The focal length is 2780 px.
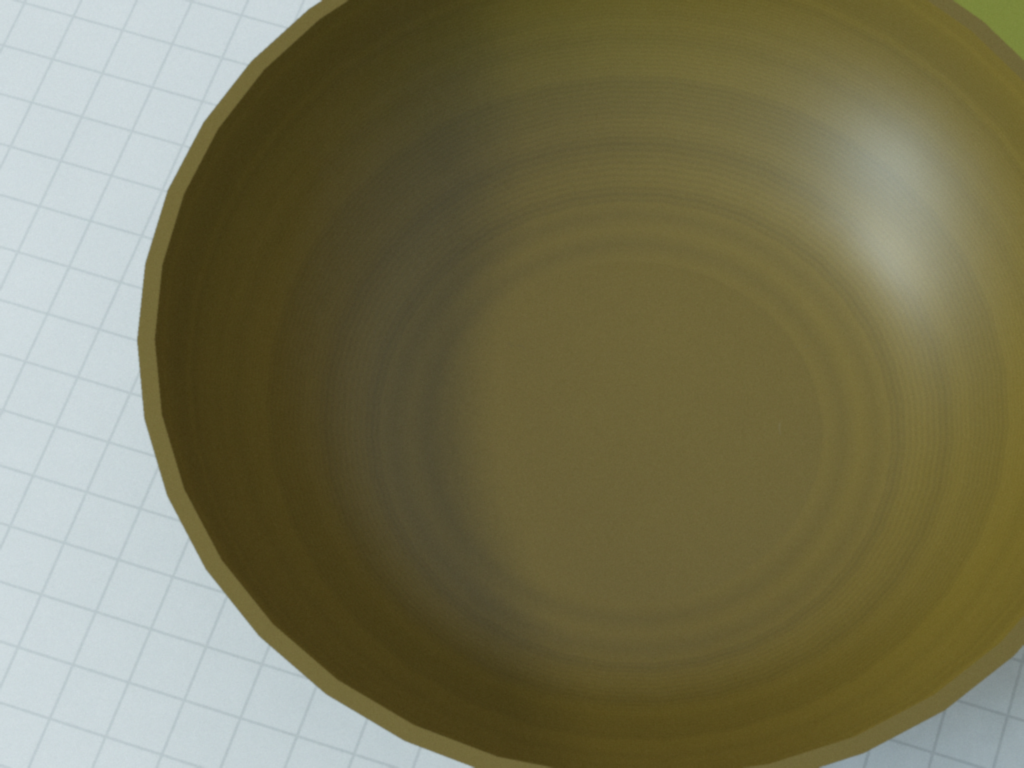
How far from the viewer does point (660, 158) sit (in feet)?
1.725

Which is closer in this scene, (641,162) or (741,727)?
(741,727)

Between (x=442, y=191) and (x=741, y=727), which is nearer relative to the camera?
(x=741, y=727)

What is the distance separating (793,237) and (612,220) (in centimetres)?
3.4

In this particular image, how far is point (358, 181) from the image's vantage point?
1.682 ft

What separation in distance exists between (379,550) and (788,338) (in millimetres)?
87

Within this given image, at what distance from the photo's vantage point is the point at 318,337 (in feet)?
1.658

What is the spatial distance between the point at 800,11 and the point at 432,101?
0.229ft

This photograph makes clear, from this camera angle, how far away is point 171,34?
0.552 m

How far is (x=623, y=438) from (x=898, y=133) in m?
0.076

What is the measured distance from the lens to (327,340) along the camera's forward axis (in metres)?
0.507

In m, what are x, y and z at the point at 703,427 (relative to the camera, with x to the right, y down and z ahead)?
(0.035, 0.008, 0.507)

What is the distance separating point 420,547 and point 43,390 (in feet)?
0.259

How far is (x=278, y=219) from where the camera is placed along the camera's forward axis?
1.648 feet

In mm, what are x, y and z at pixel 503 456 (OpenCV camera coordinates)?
(-2, 13, 505)

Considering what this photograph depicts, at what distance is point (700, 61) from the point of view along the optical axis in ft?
1.707

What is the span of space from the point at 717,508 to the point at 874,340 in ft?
0.145

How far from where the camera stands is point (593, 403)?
0.510 metres

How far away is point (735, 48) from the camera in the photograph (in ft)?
1.700

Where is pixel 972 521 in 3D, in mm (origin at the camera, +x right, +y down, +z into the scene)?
(80, 24, 483)
